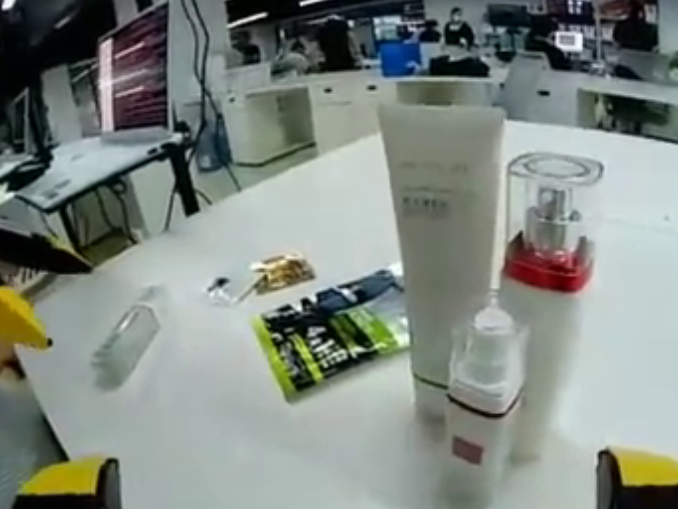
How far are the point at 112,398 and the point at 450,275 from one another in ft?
0.967

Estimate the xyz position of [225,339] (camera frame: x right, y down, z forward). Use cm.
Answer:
(-10.3, 7.6, 36.7)

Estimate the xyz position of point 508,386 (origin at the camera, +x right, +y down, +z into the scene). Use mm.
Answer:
(66, 51, 150)

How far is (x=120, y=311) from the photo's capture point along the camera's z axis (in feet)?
1.455

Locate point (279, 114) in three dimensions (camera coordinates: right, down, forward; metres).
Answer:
(-0.566, -1.320, 3.785)

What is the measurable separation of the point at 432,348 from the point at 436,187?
0.093 m

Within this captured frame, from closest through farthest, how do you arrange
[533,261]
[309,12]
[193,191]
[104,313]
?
[533,261]
[104,313]
[193,191]
[309,12]

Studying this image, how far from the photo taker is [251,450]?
25.1 cm

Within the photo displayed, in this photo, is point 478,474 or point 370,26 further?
point 370,26

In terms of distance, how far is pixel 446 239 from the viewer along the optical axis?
0.640 ft

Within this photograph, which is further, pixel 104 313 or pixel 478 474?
pixel 104 313

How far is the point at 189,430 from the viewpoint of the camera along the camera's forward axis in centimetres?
27.2

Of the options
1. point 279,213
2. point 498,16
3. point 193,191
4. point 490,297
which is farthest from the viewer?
point 498,16

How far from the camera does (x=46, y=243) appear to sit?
300mm

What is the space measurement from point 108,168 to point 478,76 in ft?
7.868

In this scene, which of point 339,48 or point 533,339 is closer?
point 533,339

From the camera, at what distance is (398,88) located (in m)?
2.635

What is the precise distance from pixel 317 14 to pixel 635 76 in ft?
13.651

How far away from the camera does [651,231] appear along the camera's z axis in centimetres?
41.9

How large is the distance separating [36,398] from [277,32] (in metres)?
5.804

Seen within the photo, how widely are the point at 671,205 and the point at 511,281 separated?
20.53 inches

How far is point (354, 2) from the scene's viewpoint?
511.6cm

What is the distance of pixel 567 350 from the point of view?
16.9cm
